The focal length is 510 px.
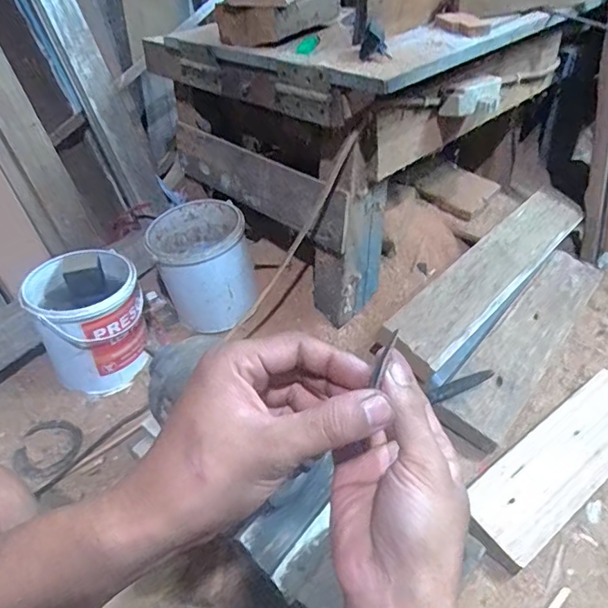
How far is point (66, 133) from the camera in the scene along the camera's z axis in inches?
44.31

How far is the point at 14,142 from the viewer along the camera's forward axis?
981mm

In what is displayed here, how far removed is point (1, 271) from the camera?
998 mm

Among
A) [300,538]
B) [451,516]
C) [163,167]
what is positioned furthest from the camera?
[163,167]

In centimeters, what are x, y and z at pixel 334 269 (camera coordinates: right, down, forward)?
(5.5, -6.2, 90.7)

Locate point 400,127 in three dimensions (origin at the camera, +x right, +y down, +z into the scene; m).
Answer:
(0.150, -0.274, 0.790)

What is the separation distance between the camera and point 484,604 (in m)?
0.633

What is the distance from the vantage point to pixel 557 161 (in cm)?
147.1

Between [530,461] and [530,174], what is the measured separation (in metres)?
0.892

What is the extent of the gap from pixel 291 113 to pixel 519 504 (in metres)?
0.653

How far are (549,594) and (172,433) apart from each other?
2.052 feet

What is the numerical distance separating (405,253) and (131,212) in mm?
581

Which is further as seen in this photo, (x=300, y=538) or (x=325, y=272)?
(x=325, y=272)

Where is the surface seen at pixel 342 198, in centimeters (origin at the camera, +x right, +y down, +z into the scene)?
(6.2, -16.9, 81.8)

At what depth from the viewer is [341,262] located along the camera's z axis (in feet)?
2.904

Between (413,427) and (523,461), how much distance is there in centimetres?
54.9

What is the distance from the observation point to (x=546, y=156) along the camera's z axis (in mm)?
1447

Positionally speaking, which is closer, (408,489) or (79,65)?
(408,489)

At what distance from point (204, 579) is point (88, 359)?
1.309 ft

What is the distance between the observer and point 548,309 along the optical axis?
98.7cm

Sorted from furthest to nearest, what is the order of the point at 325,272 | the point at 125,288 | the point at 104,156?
1. the point at 104,156
2. the point at 325,272
3. the point at 125,288

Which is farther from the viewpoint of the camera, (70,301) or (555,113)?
(555,113)

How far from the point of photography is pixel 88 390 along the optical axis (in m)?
0.897
